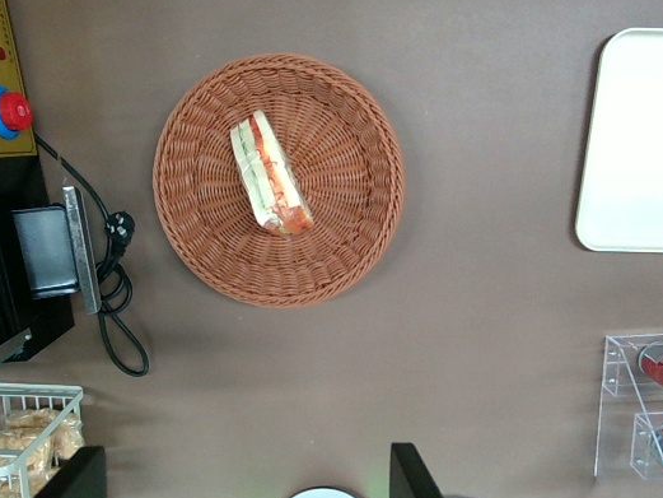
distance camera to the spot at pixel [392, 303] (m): 0.66
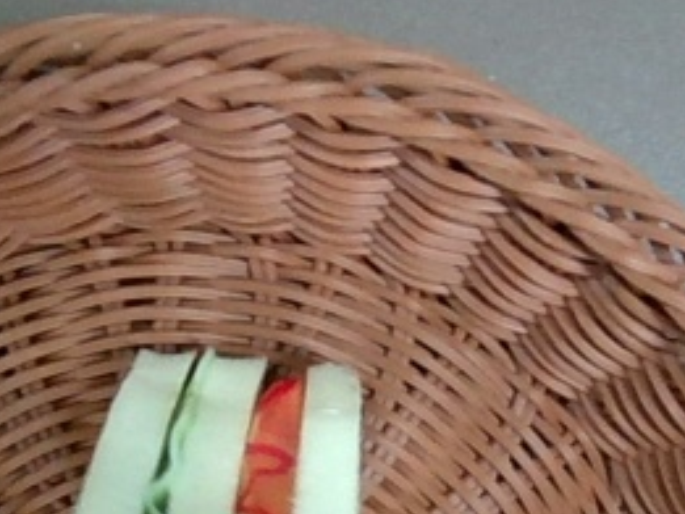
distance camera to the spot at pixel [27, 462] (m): 0.21
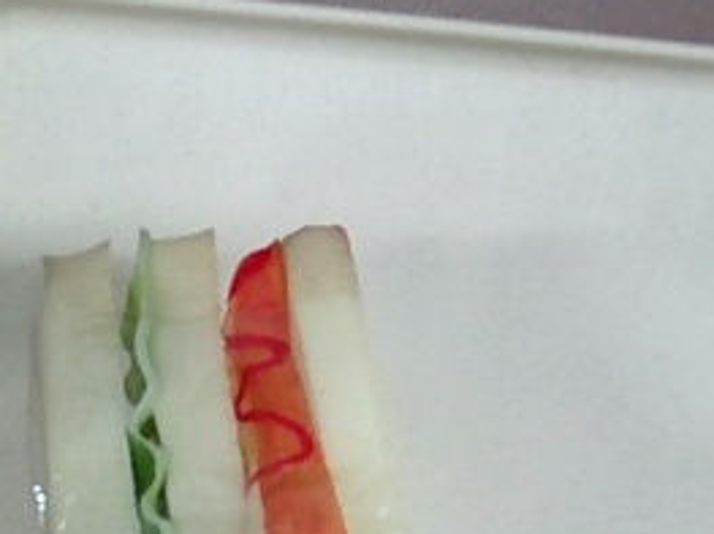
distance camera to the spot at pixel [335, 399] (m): 0.15
